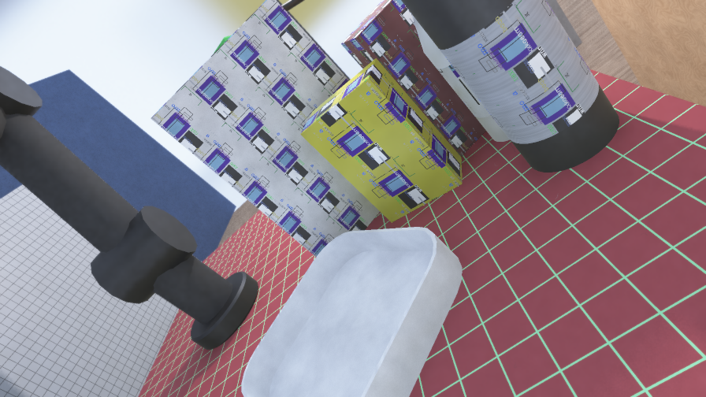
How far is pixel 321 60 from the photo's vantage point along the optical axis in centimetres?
54.0

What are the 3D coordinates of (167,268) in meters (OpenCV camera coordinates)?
(-0.286, 0.109, 0.649)

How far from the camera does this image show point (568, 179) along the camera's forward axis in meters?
0.377

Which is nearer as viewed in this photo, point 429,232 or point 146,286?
point 429,232

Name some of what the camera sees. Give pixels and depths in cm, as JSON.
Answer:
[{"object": "box", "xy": [264, 126], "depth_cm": 52.4}]

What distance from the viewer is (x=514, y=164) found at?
1.472 feet

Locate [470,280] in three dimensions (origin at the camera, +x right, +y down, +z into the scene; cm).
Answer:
(10.5, 7.3, 37.9)

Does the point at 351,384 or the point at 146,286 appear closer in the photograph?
the point at 351,384

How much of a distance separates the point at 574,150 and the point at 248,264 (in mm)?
666

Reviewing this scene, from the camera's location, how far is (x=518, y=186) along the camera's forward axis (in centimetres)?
42.0

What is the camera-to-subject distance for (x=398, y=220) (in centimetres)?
54.5

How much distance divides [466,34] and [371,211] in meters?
0.309

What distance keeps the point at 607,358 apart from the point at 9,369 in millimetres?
830

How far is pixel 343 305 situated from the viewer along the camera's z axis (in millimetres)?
495

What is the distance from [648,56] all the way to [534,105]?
2.469ft

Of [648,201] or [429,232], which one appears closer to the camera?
[648,201]

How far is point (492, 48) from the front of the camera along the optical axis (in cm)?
33.1

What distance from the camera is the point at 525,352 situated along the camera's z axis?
293 millimetres
